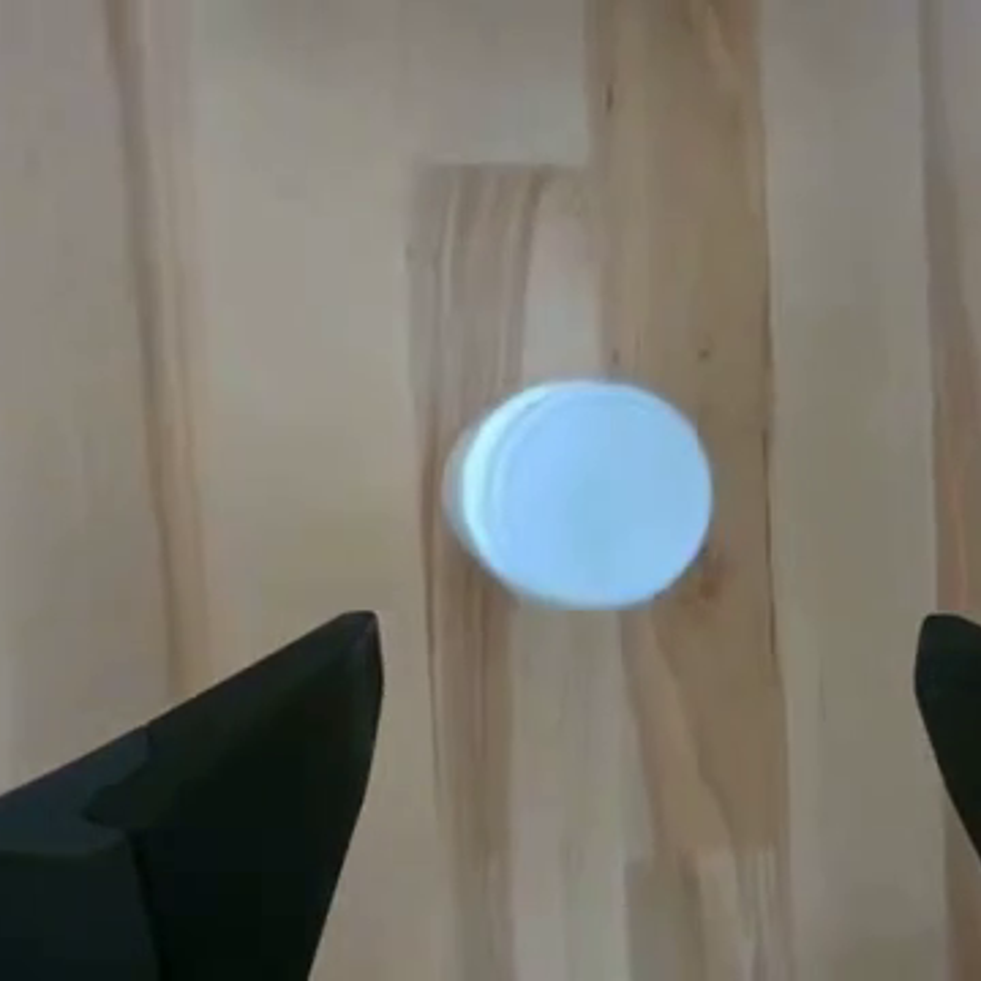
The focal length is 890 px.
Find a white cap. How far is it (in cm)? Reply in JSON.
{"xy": [579, 491], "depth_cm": 14.3}
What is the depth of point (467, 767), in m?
0.217
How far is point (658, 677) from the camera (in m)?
0.225
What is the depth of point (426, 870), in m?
0.214
